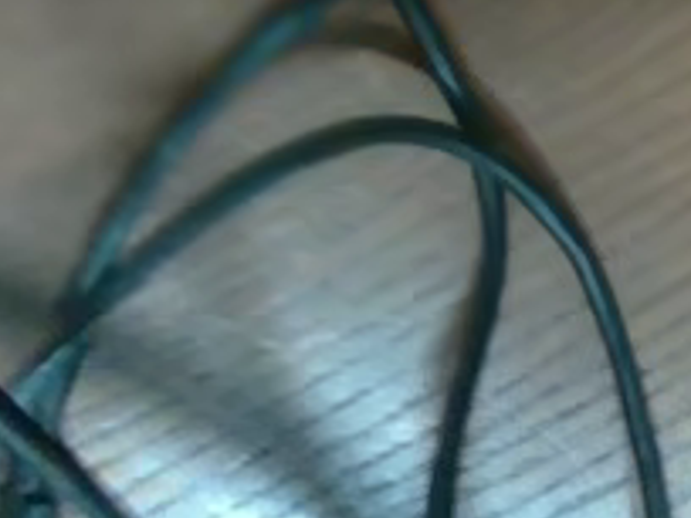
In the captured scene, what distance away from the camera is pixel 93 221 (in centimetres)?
19.2

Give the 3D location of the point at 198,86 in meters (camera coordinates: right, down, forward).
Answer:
(-0.022, -0.028, 0.187)

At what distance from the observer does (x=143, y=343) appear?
196mm

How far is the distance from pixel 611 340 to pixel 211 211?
7.0cm

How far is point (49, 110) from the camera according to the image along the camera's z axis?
0.190 metres

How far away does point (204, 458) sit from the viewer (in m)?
0.199

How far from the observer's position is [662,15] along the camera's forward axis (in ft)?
0.587

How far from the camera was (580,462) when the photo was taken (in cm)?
19.4

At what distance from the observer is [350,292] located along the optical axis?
19.1 cm

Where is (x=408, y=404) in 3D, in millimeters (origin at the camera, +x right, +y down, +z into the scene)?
(11, 25, 194)

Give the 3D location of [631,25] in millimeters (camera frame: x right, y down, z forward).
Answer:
(48, -39, 180)

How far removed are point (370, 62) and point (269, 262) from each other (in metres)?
0.037

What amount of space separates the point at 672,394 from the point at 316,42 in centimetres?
8.6

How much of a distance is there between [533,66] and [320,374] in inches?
2.51

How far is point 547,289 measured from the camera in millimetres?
189

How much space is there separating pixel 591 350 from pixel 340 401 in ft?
0.145

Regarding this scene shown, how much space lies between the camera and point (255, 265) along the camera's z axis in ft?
0.629

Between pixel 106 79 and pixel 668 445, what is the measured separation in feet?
0.371
